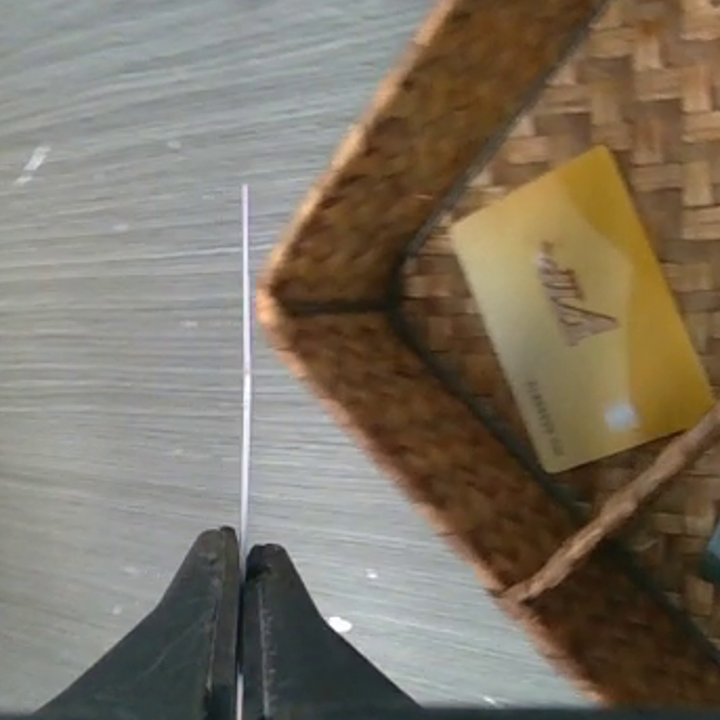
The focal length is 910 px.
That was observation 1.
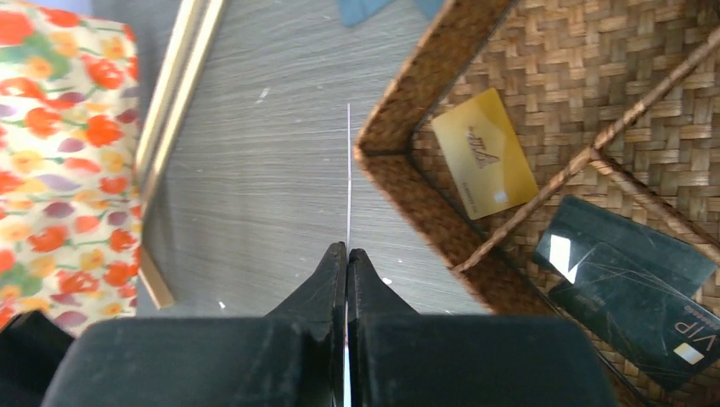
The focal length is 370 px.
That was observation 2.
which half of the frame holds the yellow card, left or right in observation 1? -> right
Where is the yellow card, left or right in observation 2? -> right
